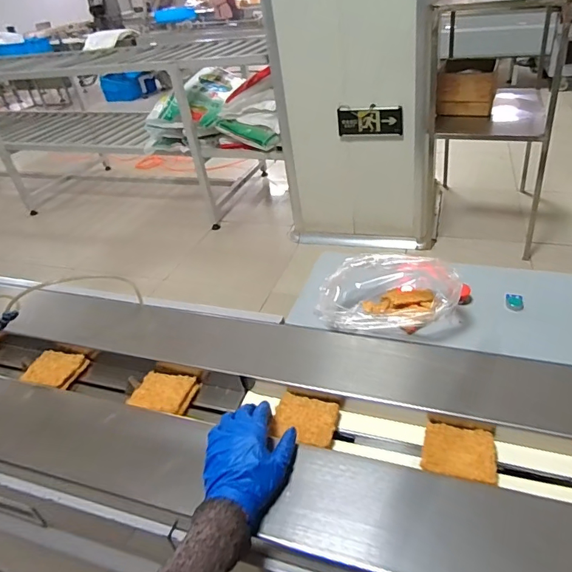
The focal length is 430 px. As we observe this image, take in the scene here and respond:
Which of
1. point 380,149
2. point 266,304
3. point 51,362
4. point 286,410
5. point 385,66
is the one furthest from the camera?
point 266,304

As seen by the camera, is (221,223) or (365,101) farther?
(221,223)

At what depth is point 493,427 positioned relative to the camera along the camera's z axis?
61.4 centimetres

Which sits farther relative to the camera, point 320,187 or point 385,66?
point 320,187

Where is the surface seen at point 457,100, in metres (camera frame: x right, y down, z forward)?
(0.857, -0.924, 1.968)

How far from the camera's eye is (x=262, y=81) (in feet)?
7.229

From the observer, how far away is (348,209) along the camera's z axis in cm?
232.0

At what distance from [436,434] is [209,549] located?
1.047ft

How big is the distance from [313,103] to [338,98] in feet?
0.412

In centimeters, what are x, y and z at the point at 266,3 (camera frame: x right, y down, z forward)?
(-8.2, -125.0, 176.0)

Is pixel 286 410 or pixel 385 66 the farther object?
pixel 385 66

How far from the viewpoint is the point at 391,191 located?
7.014 ft

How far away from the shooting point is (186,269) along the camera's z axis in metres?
2.732

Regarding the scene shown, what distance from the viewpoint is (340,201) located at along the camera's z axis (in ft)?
7.565

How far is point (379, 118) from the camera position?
6.213 ft

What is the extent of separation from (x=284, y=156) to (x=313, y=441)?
183.8cm

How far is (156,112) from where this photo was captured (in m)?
2.366

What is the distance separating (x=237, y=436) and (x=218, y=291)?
7.599 feet

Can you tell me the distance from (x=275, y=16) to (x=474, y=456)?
1.844 m

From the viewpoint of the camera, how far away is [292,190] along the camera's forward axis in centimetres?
237.9

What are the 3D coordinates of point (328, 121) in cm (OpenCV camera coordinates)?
(21.7, -81.7, 202.7)

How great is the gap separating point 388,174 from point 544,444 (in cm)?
169.1

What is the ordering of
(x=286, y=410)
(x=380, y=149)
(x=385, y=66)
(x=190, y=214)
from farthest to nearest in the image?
(x=190, y=214) > (x=380, y=149) > (x=385, y=66) > (x=286, y=410)
